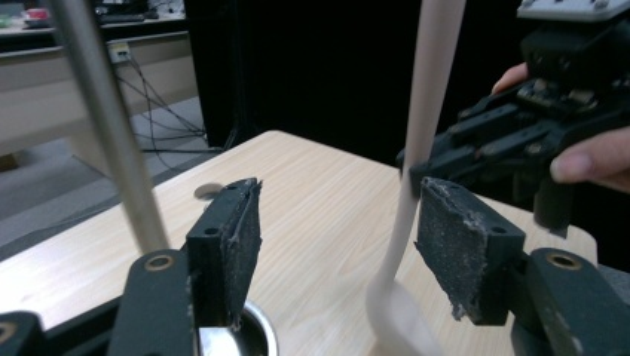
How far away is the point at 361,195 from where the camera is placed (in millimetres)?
518

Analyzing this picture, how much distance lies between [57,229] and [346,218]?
1.395 metres

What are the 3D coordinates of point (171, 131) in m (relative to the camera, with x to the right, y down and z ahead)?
(-0.907, -0.298, 2.033)

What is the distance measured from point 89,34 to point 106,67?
0.045ft

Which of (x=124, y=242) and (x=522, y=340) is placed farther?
(x=124, y=242)

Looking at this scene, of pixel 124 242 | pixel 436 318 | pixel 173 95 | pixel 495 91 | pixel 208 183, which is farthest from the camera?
pixel 173 95

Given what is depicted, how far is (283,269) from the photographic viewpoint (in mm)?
385

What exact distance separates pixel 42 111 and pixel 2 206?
0.535m

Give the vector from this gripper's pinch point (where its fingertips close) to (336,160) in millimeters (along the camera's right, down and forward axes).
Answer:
(31, -40, 494)

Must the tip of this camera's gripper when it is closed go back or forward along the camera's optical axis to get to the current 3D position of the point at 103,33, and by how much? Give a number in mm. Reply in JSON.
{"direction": "forward", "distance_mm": 23}

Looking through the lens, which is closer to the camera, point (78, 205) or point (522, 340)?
point (522, 340)

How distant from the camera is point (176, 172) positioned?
1672mm

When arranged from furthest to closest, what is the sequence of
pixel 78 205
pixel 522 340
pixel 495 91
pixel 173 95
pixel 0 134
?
pixel 173 95, pixel 78 205, pixel 0 134, pixel 495 91, pixel 522 340

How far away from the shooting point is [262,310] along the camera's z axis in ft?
1.104

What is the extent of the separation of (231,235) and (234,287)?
13 millimetres

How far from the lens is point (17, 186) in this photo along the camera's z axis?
5.125ft

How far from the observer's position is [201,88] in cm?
141.0

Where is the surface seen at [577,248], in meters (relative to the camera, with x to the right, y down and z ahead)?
(0.356, 0.095, 0.434)

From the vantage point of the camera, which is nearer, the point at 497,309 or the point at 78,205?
the point at 497,309

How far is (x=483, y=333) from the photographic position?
1.051 ft

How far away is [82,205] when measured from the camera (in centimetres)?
144.3

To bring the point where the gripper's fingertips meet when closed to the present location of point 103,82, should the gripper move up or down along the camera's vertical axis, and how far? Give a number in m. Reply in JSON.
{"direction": "up", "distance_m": 0.050}

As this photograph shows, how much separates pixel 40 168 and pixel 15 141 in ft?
1.854

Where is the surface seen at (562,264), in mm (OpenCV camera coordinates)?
(49, 17, 64)

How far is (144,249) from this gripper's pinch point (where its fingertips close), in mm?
139

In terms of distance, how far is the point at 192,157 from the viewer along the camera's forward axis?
1.811 m

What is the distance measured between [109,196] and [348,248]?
148.4 cm
